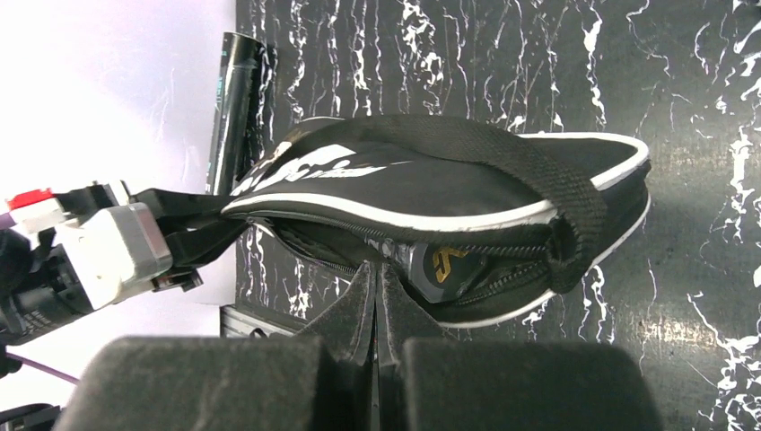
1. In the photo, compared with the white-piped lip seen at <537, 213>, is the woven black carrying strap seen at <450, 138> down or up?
up
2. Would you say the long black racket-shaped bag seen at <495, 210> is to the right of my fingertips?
yes
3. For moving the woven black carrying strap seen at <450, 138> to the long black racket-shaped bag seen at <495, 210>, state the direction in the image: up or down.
down
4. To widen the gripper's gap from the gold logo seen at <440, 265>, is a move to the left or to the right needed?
left
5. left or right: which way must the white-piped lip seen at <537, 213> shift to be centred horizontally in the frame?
left
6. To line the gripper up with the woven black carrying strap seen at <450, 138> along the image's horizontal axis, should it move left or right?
right
